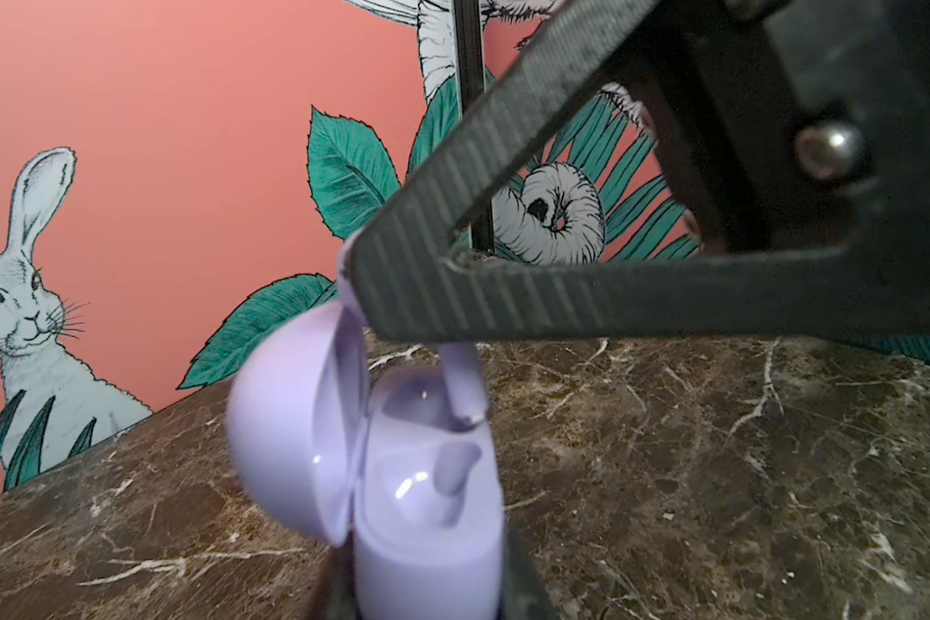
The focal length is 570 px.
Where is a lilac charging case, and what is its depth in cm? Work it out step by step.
Location: (377, 464)
Edge pixels: (264, 510), (497, 473)
Size in the image = √((497 - 264)² + (510 - 473)²) = 236 px
Actual size ≈ 3.2 cm
Distance = focal length × actual size / size in the image = 570 × 3.2 / 236 = 7.7 cm
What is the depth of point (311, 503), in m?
0.072
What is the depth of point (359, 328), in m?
0.094
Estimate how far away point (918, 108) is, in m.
0.062
